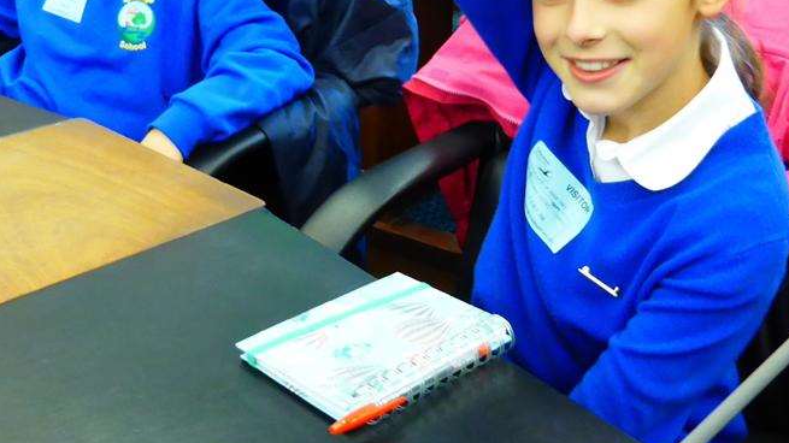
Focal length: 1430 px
Q1. Say the depth of the spiral notebook near x=375, y=347. Answer in centimetres. Format: JSON
A1. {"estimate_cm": 100}

Q2. How much farther than the spot at x=225, y=426 is the spot at x=71, y=231 from the camera (centimetres)? Format: JSON
A2. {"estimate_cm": 25}

Q3. The spot at x=192, y=381 and the name badge near x=555, y=199: which is further from the camera? Format: JSON
A3. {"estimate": "name badge near x=555, y=199"}

